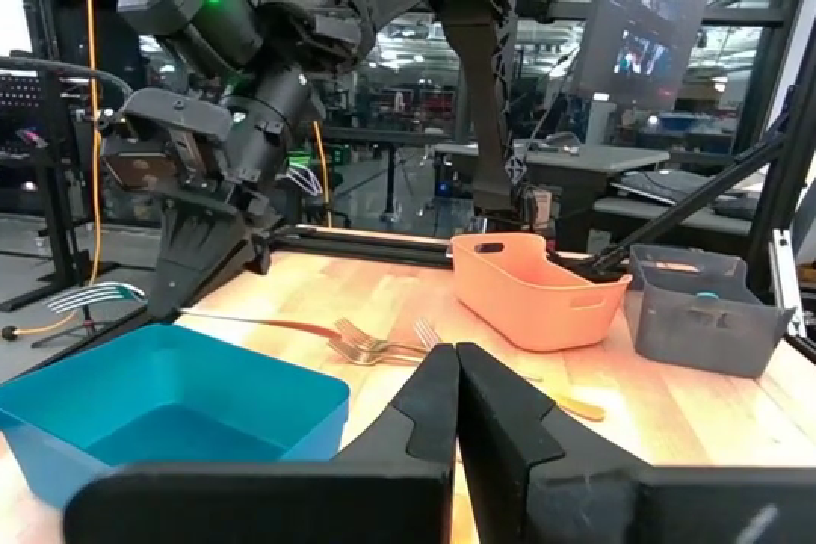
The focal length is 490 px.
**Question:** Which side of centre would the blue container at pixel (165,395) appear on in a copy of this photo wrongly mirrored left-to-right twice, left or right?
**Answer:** left

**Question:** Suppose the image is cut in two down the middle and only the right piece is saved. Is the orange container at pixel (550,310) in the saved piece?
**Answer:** yes

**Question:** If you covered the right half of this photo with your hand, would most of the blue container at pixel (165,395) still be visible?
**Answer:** yes

